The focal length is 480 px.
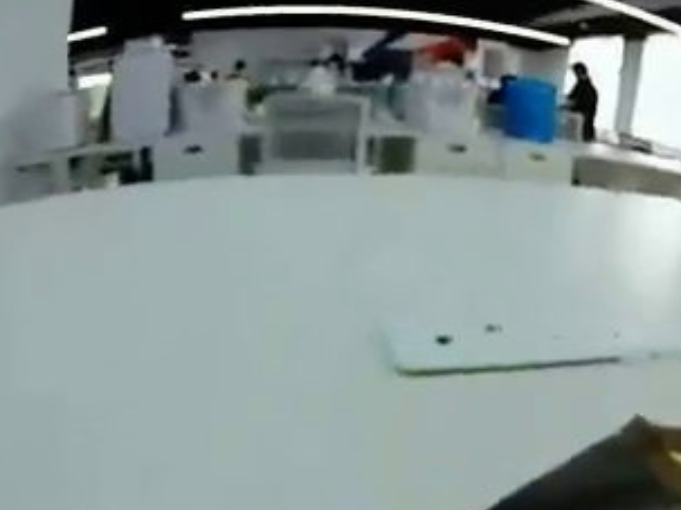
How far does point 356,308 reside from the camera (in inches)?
11.91

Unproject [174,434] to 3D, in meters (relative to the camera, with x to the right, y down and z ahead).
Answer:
(-0.075, 0.072, 0.187)

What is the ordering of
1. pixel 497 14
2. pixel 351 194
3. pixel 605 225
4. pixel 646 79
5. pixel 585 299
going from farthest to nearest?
pixel 497 14 > pixel 646 79 > pixel 351 194 > pixel 605 225 > pixel 585 299

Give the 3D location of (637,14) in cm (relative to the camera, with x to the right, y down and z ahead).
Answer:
(298.7, -287.3, 405.8)

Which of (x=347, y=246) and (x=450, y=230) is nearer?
(x=347, y=246)

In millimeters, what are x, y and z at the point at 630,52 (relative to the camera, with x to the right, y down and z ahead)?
(3264, -2662, 4660)

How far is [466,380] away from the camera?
0.725 ft

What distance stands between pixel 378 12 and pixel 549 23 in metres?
2.211

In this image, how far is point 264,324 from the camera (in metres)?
0.285

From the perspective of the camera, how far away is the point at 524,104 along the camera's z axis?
88.08 inches

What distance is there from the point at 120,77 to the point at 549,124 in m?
2.081

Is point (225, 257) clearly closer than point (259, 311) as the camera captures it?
No

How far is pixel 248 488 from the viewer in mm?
156

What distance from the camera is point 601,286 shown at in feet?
1.124

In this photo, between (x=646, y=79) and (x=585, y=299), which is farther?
(x=646, y=79)

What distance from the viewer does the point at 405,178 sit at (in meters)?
0.785

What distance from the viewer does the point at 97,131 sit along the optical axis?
2087 mm

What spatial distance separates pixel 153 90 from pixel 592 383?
2.148 metres

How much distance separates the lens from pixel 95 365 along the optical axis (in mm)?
243

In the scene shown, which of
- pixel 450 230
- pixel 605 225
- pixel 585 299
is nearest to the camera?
pixel 585 299

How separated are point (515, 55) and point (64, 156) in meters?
5.857

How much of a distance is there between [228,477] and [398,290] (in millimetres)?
196

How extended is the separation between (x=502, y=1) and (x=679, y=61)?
7.721ft
